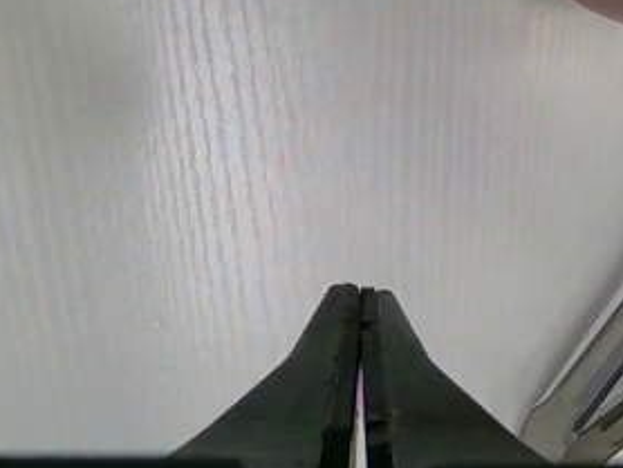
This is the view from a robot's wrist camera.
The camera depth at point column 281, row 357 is 0.28 metres.
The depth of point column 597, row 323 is 0.32 metres.
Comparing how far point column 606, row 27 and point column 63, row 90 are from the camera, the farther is point column 606, row 27.
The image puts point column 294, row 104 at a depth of 0.26 metres.
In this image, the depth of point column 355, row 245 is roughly 0.28 metres.
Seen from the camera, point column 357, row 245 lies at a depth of 0.28 metres.
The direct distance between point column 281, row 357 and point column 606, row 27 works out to 0.15 metres.
